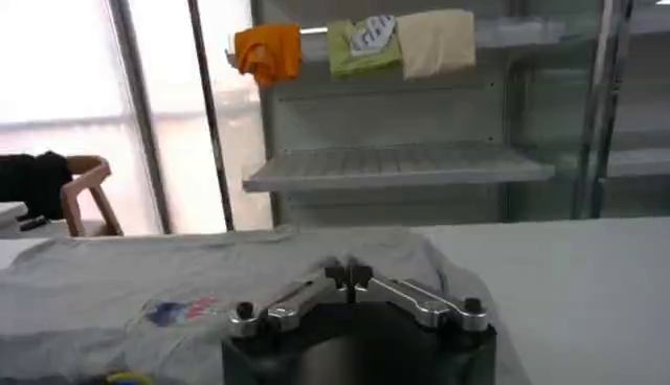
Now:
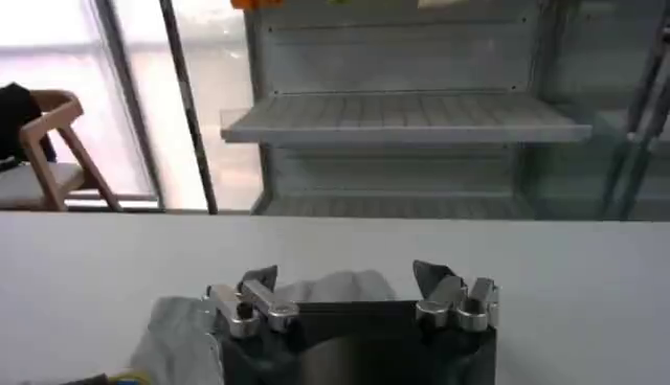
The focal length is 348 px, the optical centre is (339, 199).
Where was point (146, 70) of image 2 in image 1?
[166, 136]
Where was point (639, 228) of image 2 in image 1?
[569, 224]
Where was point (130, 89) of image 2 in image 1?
[152, 152]
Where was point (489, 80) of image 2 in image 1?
[468, 133]
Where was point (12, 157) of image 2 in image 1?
[41, 216]
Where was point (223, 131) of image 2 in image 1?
[244, 182]
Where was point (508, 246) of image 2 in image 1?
[477, 238]
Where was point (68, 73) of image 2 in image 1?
[98, 141]
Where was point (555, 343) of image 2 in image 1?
[504, 283]
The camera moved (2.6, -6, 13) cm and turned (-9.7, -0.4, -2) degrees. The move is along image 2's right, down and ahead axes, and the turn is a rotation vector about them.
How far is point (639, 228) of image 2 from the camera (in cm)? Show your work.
In image 1: (569, 224)
Lens distortion: small
Corrected for the turn = (569, 224) rotated by (9.7, 0.4, 2) degrees = (573, 173)
Parallax in x = 573 - 639 = -66 px
Pixels from centre = 573 - 339 = 234 px
Depth = (focal length · move right - pixels from centre · move ahead) / parallax = (348 · 2.6 - 234 · 13) / (-66) = (904.8 - 3042) / (-66) = -2137.2 / (-66) = 32.4 cm
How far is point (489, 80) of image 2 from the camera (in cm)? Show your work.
In image 1: (468, 133)
Lens distortion: small
Corrected for the turn = (468, 133) rotated by (9.7, 0.4, 2) degrees = (480, 74)
Parallax in x = 480 - 489 = -9 px, too small to triangulate
Depth by eye ≈ 111.0 cm
